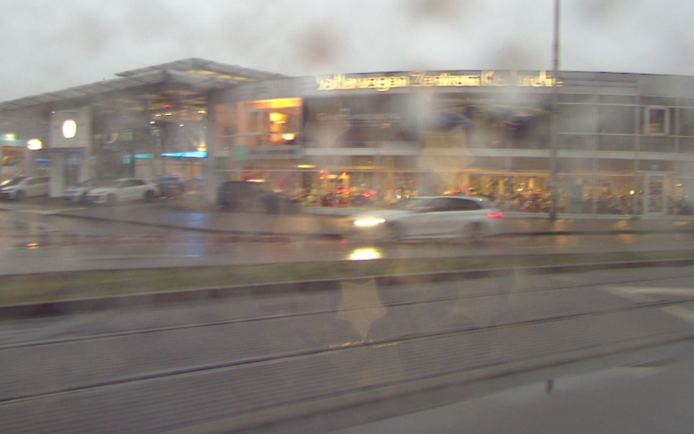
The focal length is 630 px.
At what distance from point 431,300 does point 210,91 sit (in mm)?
32517

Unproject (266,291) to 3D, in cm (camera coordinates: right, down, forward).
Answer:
(-110, 96, 848)

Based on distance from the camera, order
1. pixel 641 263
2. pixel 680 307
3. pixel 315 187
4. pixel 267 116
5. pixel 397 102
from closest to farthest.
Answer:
pixel 680 307 < pixel 641 263 < pixel 397 102 < pixel 315 187 < pixel 267 116

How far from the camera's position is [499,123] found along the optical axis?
32.7 metres

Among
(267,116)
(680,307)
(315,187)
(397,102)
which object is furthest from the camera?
(267,116)

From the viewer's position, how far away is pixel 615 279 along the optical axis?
1035 cm

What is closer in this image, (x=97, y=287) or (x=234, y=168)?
(x=97, y=287)

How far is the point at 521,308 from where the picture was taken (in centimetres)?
788

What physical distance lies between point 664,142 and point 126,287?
3334 centimetres

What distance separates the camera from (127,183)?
120 feet

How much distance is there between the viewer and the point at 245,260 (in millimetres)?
10446

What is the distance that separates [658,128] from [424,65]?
12409 millimetres

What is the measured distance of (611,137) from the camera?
33459 millimetres

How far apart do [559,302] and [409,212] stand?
10.5 m

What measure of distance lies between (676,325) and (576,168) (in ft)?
90.9

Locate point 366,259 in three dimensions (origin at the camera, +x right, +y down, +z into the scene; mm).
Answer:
(299, 684, 10645)

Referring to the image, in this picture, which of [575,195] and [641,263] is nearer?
[641,263]

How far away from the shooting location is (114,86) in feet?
124

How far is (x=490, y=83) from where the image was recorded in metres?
32.7

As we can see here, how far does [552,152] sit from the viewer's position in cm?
3199

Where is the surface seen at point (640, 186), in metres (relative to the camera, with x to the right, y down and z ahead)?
(14.79, -1.56, 34.17)

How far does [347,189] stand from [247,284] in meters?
31.8

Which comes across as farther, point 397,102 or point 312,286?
point 397,102
